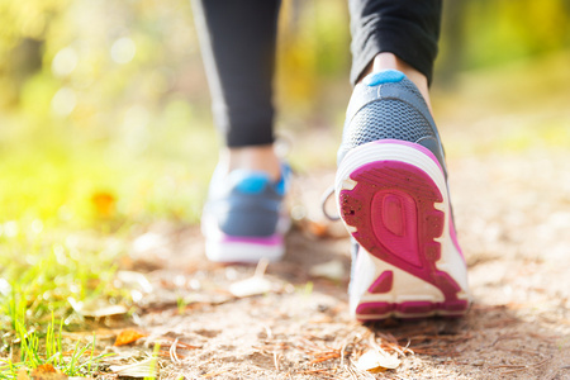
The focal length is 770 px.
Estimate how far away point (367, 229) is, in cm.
59.8
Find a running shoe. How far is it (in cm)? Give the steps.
Position in the image: (398, 204)
Edge pixels: (378, 72), (413, 316)
Apparent size = √((413 - 378)² + (316 - 72)²) = 246 px
Real size ≈ 19.0 cm
Depth = focal length · real size / apparent size = 770 · 19.0 / 246 = 59.5 cm
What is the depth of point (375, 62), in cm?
63.1
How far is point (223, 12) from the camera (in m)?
0.848
